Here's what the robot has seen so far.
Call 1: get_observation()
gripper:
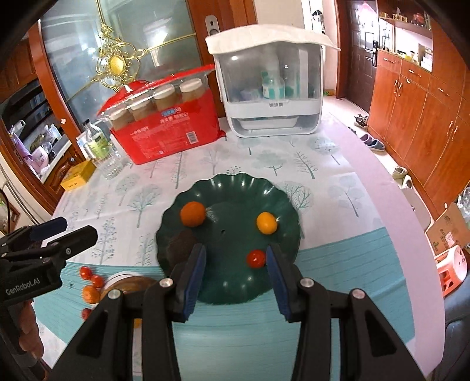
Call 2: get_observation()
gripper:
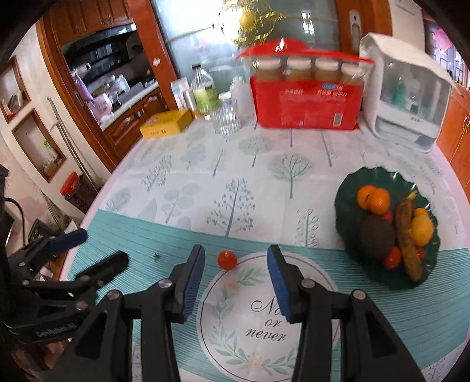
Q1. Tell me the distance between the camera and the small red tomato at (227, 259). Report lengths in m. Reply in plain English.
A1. It's 0.243 metres away.

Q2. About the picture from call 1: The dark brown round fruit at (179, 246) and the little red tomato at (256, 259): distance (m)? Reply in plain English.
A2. Close to 0.109 metres.

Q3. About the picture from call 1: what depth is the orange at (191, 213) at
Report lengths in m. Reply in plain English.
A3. About 0.296 metres.

